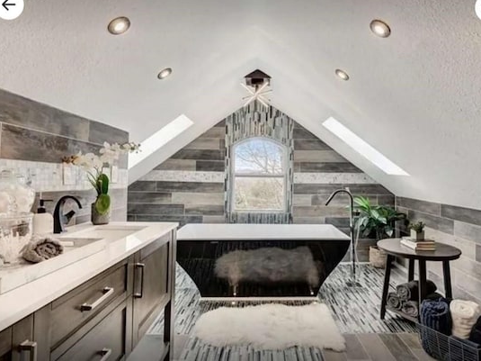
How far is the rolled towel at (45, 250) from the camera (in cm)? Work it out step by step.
Opposite edges: (21, 257), (61, 244)
Real span: about 17.5 cm
Span in the image = sqrt((61 - 21)^2 + (257 - 244)^2) = 42 px
Focal length: about 340 px
Distance = focal length * real span / span in the image = 340 * 17.5 / 42 = 141.7 cm
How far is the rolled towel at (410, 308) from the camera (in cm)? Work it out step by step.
Opposite edges: (412, 300), (412, 317)
Real span: about 15.2 cm
Span in the image = 317 - 300 = 17 px
Distance = focal length * real span / span in the image = 340 * 15.2 / 17 = 304.0 cm
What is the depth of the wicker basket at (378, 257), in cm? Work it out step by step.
Opposite edges: (375, 246), (375, 268)
Real span: about 32.5 cm
Span in the image = 268 - 246 = 22 px
Distance = focal length * real span / span in the image = 340 * 32.5 / 22 = 502.3 cm
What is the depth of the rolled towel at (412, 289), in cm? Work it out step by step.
Opposite edges: (395, 290), (437, 289)
Real span: about 39.5 cm
Span in the image = sqrt((437 - 395)^2 + (290 - 289)^2) = 42 px
Distance = focal length * real span / span in the image = 340 * 39.5 / 42 = 319.8 cm
